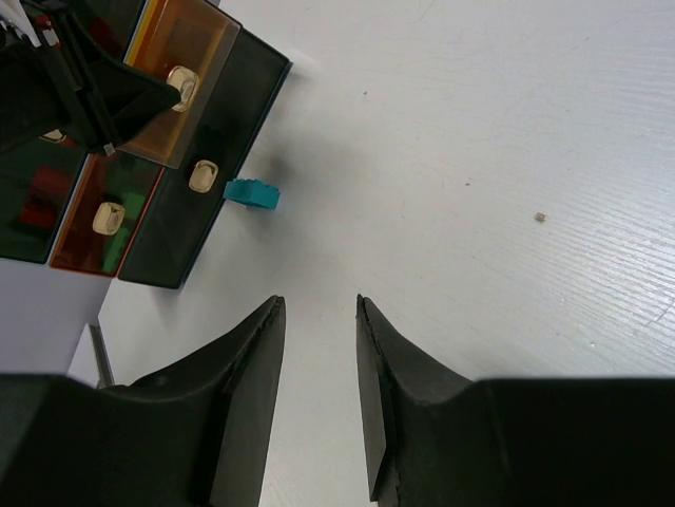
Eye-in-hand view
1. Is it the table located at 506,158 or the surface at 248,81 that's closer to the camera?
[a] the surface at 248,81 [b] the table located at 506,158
[b]
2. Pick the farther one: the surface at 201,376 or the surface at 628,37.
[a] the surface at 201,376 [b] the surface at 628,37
[b]
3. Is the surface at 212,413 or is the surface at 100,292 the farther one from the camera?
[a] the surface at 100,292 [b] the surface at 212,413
[a]
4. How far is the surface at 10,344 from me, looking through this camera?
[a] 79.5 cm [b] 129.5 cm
[a]
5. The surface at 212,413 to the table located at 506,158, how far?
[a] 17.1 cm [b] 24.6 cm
[b]
